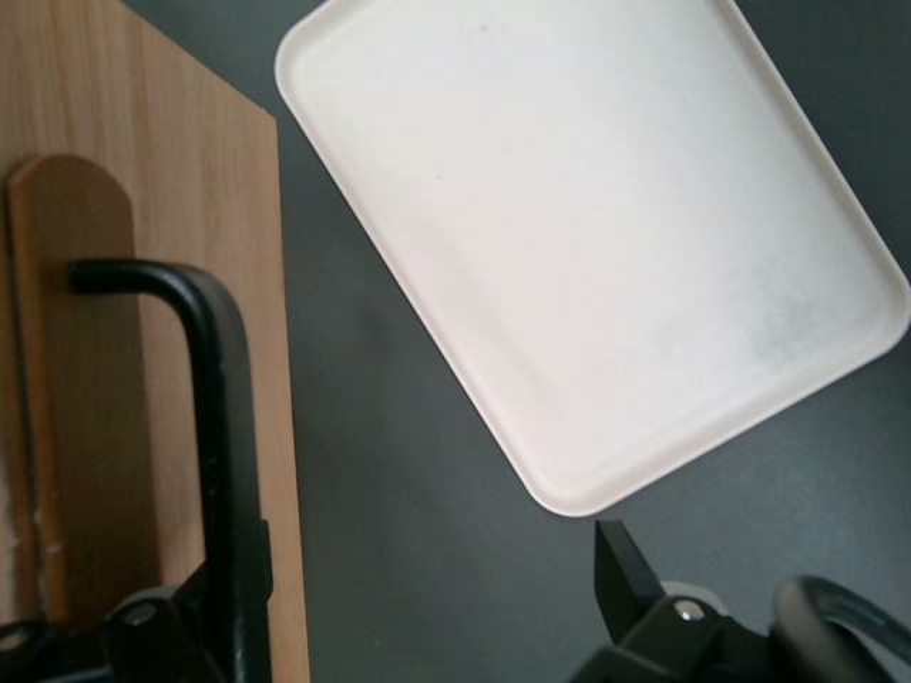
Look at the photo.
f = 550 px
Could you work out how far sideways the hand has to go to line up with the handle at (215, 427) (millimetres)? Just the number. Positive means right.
-40
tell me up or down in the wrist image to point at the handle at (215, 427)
up
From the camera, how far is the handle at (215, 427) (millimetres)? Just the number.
111
